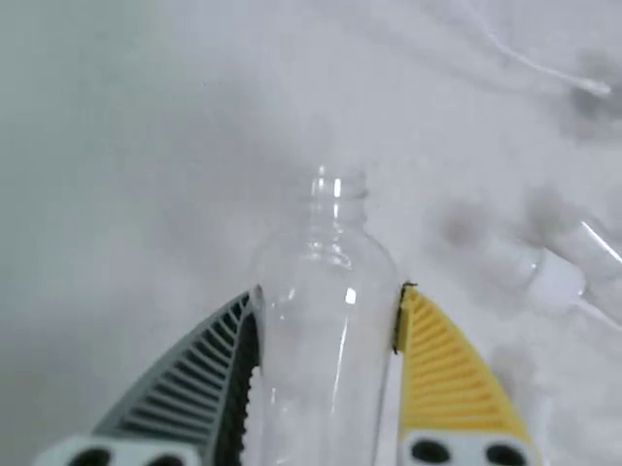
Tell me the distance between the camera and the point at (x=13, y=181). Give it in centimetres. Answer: 18.0
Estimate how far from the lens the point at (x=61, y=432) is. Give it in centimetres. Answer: 18.2
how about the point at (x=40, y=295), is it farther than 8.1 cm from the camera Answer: yep
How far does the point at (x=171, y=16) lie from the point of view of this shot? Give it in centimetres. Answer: 17.5
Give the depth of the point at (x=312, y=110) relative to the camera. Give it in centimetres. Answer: 17.4
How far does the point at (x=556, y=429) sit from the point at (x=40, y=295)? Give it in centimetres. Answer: 21.5
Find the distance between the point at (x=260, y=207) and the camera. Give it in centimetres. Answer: 17.6
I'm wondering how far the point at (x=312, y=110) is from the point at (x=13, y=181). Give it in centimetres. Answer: 12.6
